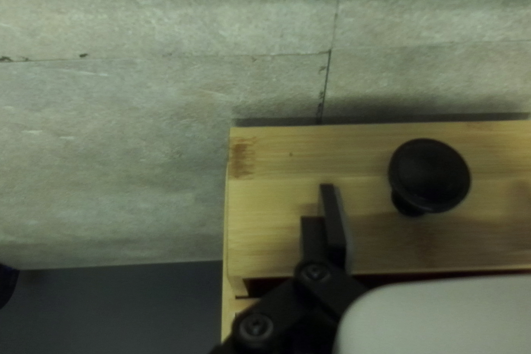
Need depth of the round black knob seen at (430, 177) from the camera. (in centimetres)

15.8

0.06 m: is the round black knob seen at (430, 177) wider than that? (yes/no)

no

